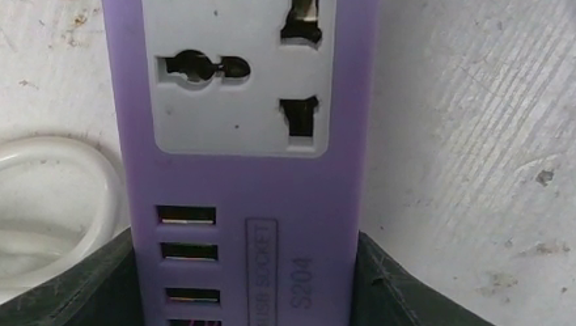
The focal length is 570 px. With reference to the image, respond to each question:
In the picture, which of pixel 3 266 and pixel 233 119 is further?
pixel 3 266

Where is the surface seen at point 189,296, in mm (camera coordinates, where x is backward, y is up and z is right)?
(-126, -30, -22)

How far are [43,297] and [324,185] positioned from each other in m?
0.055

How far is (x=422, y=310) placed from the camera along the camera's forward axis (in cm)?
9.0

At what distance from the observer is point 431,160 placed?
14.8cm

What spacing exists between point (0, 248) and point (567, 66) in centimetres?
16.4

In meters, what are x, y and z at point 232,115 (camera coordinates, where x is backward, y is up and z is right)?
(-0.106, 0.009, -0.010)

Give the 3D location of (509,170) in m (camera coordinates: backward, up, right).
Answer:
(-0.146, -0.002, 0.057)

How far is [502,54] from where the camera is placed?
13.7 centimetres

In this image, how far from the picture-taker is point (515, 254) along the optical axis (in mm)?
153

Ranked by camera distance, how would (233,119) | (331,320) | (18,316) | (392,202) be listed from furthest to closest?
(392,202), (331,320), (233,119), (18,316)

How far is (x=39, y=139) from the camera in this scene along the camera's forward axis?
162 millimetres

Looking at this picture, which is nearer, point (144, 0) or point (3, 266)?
point (144, 0)

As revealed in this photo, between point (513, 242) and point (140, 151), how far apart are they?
0.333 feet

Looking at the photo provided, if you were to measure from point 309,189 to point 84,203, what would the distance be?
0.086m

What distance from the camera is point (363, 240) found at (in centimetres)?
13.1

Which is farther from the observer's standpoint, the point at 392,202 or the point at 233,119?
the point at 392,202

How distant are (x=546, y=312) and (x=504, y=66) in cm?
7.1

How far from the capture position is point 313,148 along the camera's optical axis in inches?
4.30

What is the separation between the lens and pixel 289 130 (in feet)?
0.353

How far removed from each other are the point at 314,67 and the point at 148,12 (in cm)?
3.1

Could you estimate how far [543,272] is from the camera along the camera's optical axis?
0.154 metres

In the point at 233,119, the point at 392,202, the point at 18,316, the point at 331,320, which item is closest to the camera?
the point at 18,316
